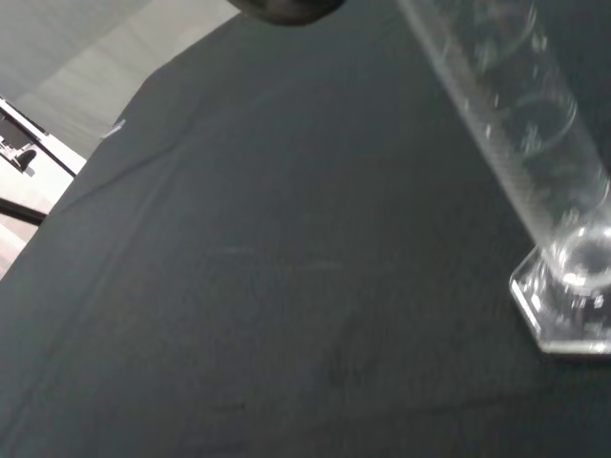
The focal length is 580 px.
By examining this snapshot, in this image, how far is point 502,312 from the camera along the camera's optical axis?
0.705 ft

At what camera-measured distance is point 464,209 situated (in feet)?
0.866

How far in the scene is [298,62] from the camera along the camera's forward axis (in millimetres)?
535

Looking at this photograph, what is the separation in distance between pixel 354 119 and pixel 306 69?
0.141 metres

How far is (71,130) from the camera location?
2417mm

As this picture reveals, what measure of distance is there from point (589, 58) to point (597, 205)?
133 mm

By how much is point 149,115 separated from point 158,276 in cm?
38.9

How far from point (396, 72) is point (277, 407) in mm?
245

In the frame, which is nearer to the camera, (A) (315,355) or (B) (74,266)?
(A) (315,355)

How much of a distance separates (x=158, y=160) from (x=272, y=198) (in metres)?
0.253

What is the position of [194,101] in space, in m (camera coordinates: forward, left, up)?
(0.662, 0.129, 0.146)

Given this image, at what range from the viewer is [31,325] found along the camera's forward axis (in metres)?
0.502

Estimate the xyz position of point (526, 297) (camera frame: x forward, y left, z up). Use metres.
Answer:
(0.211, -0.078, -0.024)

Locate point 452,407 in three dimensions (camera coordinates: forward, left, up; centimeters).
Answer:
(20.2, -5.0, -6.1)

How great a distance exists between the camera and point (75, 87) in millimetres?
2201

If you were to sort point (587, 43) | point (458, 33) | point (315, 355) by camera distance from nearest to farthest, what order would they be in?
point (458, 33) → point (315, 355) → point (587, 43)

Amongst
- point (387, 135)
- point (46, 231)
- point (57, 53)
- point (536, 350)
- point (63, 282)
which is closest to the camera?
point (536, 350)

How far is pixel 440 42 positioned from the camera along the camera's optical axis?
142mm

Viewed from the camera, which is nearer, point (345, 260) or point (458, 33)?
point (458, 33)

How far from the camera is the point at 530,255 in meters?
0.223

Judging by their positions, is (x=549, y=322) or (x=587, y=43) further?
(x=587, y=43)

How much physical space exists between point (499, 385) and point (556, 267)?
46 mm

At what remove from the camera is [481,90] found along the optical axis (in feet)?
0.491
